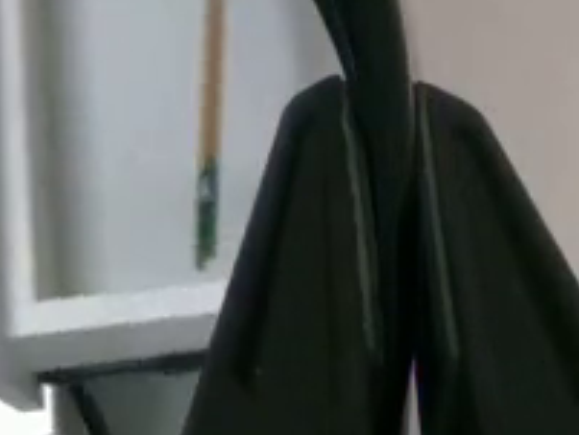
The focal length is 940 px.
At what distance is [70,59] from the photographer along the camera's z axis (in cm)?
69.2

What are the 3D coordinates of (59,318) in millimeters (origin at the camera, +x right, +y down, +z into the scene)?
(-127, 54, 529)

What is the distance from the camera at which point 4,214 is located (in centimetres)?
51.9

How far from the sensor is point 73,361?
2.048 feet

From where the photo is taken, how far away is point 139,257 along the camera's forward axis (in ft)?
2.172

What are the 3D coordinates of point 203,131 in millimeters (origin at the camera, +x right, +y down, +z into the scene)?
(-64, -66, 696)

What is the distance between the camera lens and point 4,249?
0.519 metres

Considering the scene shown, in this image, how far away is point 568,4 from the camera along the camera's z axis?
12.06 inches

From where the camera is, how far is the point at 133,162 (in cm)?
68.1

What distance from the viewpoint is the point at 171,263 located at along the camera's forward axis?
2.175 ft

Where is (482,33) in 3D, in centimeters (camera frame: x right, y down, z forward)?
(6.2, -5.9, 29.7)

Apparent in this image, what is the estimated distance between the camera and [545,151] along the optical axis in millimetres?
289
